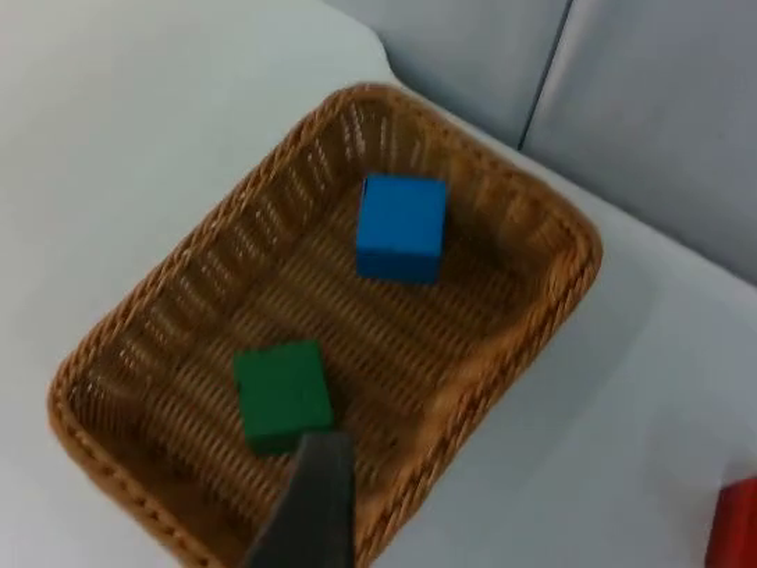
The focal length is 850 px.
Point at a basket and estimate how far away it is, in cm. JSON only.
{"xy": [166, 276], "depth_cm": 48.9}
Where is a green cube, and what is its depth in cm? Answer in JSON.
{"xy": [283, 394], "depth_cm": 45.9}
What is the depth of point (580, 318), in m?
0.533
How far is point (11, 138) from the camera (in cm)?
60.9
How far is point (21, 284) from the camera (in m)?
0.563
